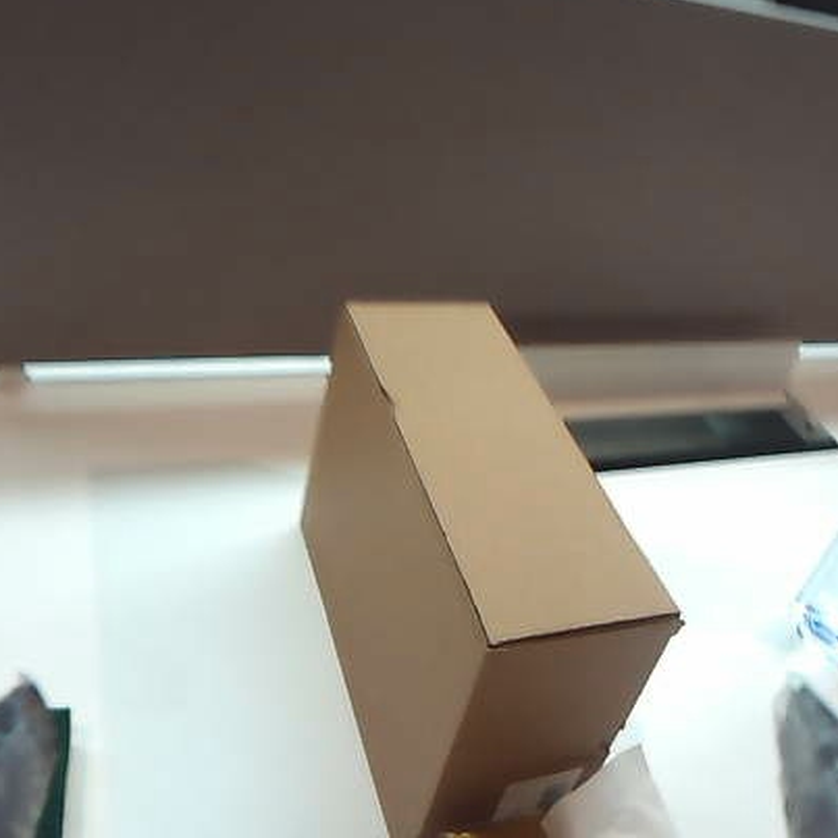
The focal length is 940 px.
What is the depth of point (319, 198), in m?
0.641
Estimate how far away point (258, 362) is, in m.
0.751
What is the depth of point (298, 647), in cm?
54.1
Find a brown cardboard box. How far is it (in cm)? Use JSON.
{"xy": [464, 568], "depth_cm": 38.7}
